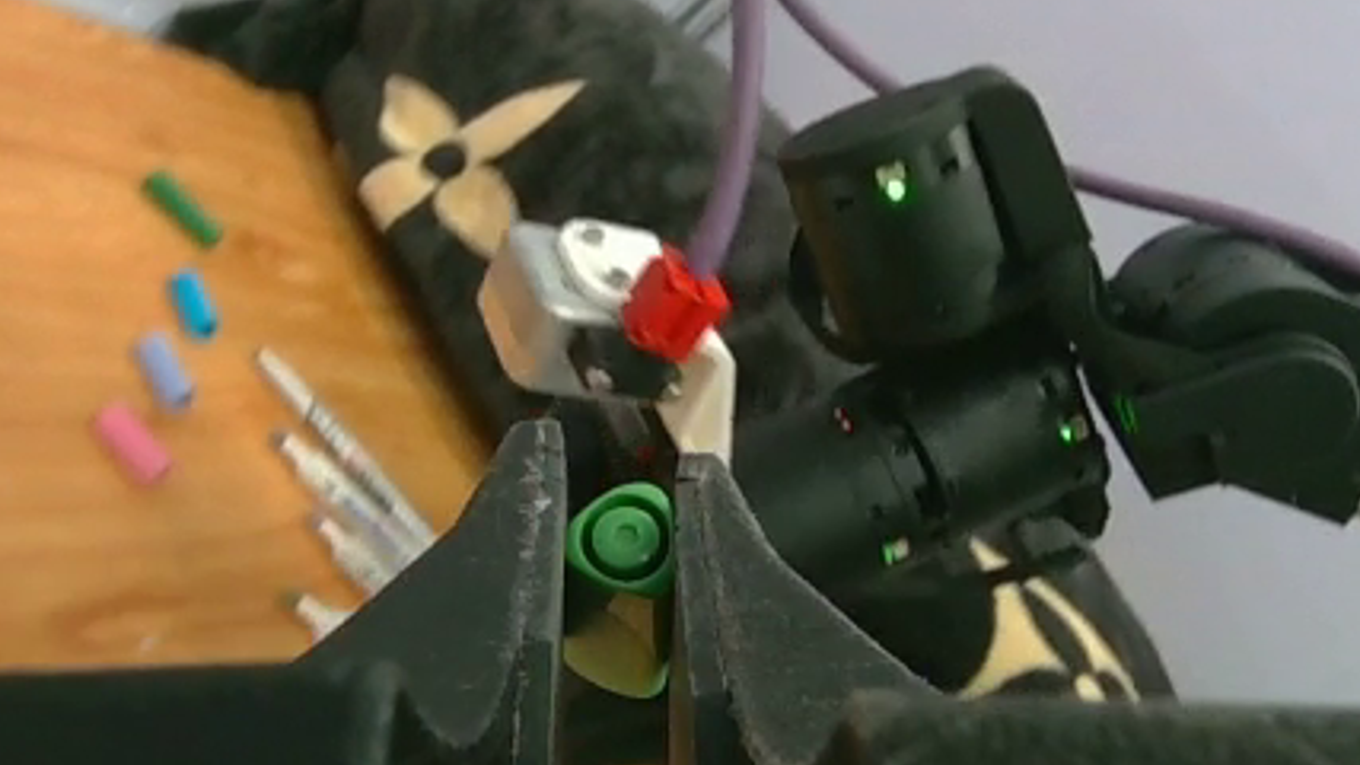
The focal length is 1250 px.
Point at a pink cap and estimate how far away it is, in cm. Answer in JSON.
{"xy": [135, 447], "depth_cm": 44.5}
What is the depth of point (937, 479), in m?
0.34
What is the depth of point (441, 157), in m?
0.68
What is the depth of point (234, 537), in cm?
46.4
